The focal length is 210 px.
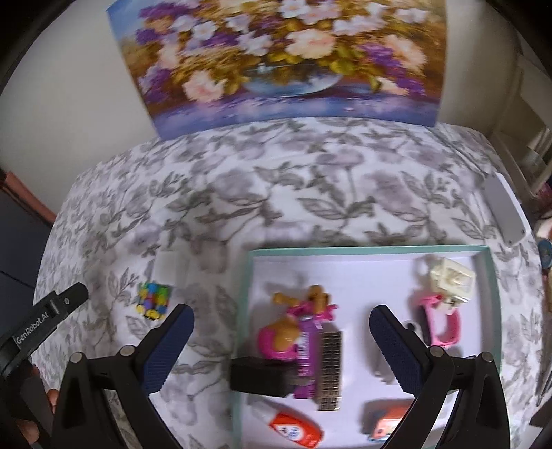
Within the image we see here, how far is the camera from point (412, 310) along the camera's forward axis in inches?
7.19

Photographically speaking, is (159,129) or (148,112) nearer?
(148,112)

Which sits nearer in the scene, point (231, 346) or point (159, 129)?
point (231, 346)

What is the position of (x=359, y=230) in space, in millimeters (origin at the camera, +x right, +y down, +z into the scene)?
(91, -15, 231)

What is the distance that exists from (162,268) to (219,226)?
89mm

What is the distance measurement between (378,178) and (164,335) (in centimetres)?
28.7

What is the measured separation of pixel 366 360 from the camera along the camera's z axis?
17.2 cm

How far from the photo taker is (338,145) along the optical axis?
290mm

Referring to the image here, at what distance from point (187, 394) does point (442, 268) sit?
1.008 feet

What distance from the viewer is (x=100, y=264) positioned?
0.886ft

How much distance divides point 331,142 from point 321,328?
26.1cm

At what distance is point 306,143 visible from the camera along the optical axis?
0.989ft

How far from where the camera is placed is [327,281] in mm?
212

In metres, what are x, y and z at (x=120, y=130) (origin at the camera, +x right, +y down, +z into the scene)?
(-0.442, -0.314, 0.400)

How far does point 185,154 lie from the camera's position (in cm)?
34.8

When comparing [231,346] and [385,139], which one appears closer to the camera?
[231,346]

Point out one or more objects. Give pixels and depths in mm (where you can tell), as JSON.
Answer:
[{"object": "white card", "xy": [169, 264], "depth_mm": 224}, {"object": "glue bottle", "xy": [293, 428]}, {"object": "toy keyboard", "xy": [329, 369], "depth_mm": 162}, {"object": "black block", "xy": [258, 376], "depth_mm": 146}, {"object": "white box", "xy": [503, 210]}, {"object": "teal-rimmed white tray", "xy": [365, 251], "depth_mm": 197}]

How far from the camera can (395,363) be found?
72 millimetres
